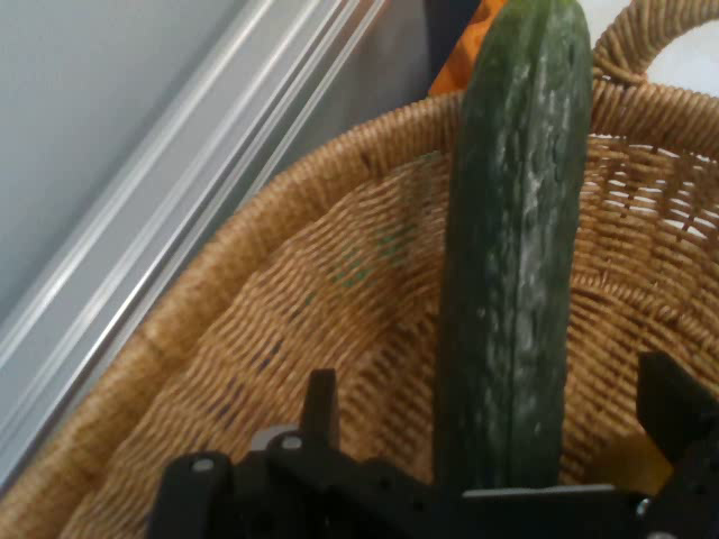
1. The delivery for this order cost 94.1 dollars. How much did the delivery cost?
The delivery cost 94.1 dollars.
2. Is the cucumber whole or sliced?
It looks whole.
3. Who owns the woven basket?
I can't tell from the photo who owns the basket.
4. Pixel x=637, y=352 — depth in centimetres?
25.8
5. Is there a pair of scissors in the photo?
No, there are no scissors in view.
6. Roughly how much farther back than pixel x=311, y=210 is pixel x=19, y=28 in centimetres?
9.2
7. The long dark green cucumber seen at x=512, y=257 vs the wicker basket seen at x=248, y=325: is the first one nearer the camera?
Yes.
